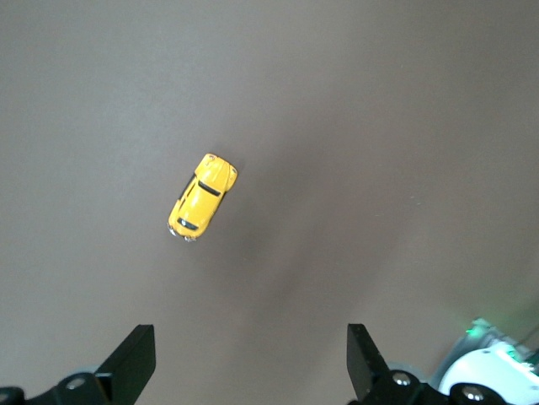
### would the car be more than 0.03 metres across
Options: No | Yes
Yes

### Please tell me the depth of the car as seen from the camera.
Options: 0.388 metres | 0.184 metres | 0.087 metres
0.388 metres

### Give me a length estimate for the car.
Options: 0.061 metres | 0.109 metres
0.109 metres

